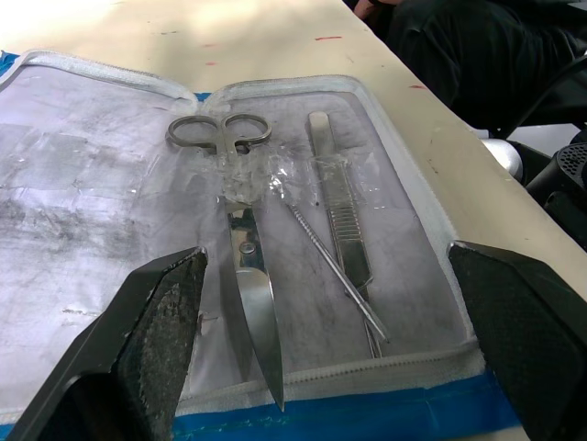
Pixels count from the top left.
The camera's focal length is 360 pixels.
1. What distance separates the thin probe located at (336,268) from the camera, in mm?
103
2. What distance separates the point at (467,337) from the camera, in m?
0.087
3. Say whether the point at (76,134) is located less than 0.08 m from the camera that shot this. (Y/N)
N
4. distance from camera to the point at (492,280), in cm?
7.9
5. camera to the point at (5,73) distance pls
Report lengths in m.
0.154
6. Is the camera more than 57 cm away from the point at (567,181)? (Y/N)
N
